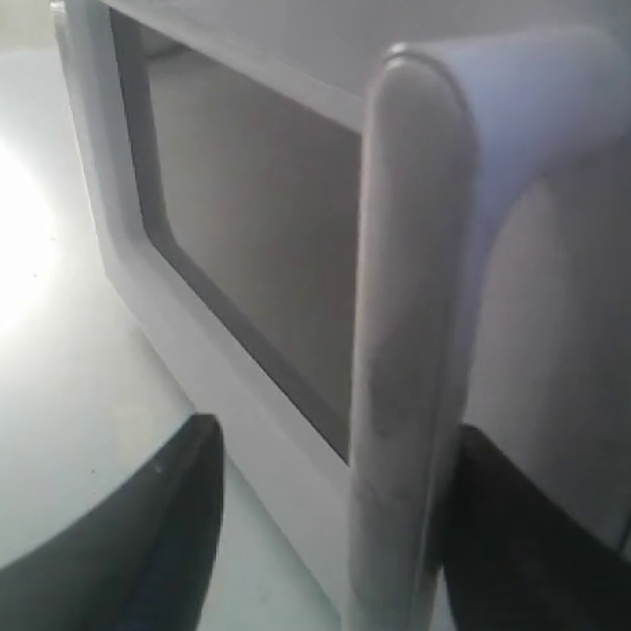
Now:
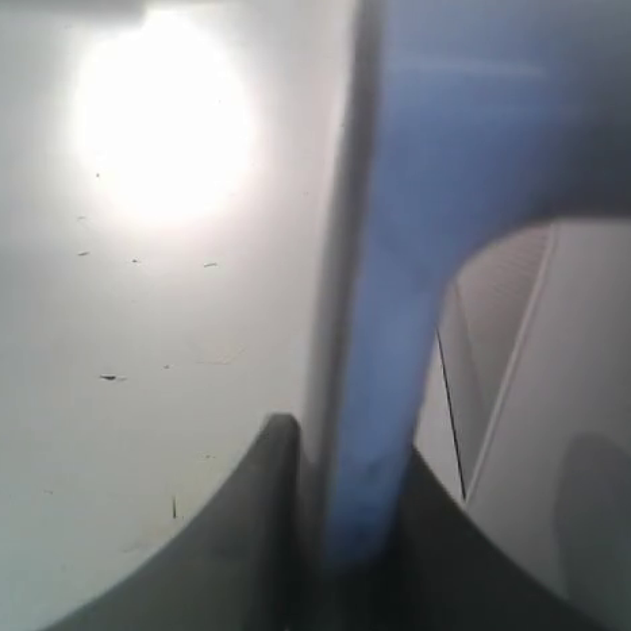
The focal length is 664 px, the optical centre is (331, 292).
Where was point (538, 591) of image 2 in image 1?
on the gripper
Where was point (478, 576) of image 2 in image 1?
on the gripper
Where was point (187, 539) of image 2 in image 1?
on the gripper
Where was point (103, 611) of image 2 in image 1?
on the gripper
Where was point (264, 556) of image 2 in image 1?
on the gripper
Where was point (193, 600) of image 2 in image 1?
on the gripper
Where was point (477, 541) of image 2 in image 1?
on the gripper
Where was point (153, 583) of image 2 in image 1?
on the gripper
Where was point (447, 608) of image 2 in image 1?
on the gripper
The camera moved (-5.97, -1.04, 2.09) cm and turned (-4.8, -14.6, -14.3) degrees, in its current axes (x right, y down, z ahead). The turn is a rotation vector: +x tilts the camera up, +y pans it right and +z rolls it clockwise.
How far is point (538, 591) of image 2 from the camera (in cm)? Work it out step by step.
In image 1: it moves with the camera, so can't triangulate
Estimated depth ≈ 7.0 cm
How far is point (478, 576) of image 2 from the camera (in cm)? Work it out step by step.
In image 1: it moves with the camera, so can't triangulate
Estimated depth ≈ 7.2 cm
